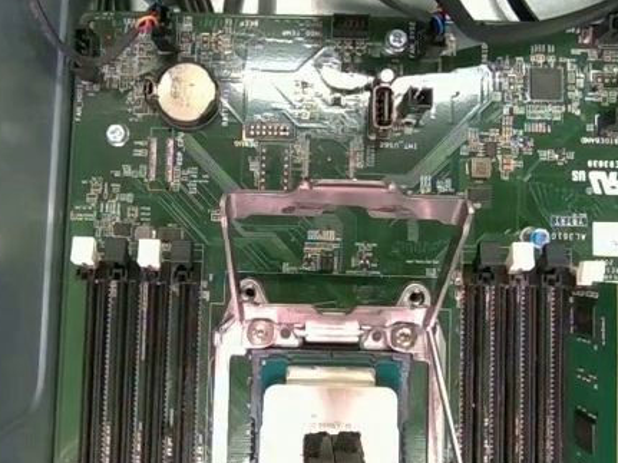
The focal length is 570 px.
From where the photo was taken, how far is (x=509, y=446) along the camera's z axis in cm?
18.7

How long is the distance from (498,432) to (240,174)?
12.1 centimetres

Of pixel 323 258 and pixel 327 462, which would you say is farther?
pixel 323 258

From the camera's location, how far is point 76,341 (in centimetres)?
18.6

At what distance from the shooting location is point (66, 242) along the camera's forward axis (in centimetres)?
19.0

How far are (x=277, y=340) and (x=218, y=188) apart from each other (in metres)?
0.055

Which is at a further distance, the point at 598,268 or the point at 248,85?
the point at 248,85

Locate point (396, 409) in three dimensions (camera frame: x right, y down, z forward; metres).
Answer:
(0.028, 0.057, 0.182)

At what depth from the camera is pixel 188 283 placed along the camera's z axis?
18.7 cm

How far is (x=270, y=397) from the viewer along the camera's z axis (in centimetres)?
18.1

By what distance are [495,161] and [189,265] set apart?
0.356ft

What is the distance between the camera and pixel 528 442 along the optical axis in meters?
0.187

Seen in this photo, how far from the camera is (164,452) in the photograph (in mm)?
186

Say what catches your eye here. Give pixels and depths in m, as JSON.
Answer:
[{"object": "cpu", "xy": [284, 426], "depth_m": 0.179}]

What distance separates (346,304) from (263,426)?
4.7 centimetres

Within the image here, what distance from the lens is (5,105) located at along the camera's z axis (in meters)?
0.156

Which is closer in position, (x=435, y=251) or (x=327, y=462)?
(x=327, y=462)

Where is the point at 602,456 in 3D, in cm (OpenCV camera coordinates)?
(8.5, 6.5, 16.5)
